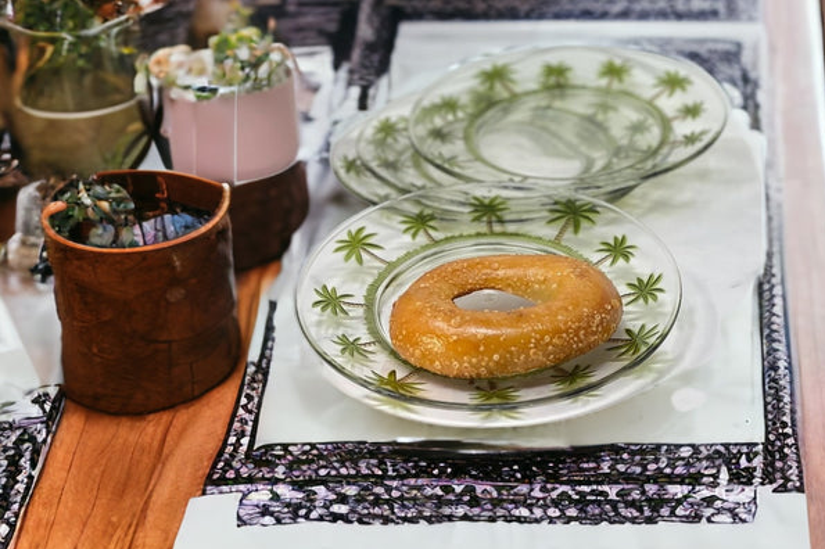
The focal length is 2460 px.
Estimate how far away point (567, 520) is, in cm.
129.9
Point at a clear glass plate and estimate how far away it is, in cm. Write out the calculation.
Location: (470, 230)
Edge pixels: (296, 302), (678, 300)
Apparent size = sqrt((678 - 296)^2 + (302 - 300)^2) = 382 px
Physical size: about 22.1 cm
Distance = focal length * physical size / apparent size = 2460 * 22.1 / 382 = 142.3 cm
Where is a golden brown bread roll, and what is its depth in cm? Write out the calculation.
Location: (510, 332)
Edge pixels: (388, 329), (621, 304)
Apparent size = sqrt((621 - 388)^2 + (329 - 304)^2) = 234 px
Physical size: about 12.9 cm
Distance = focal length * physical size / apparent size = 2460 * 12.9 / 234 = 135.6 cm
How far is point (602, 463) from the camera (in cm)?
133.1
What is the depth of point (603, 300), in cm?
137.0
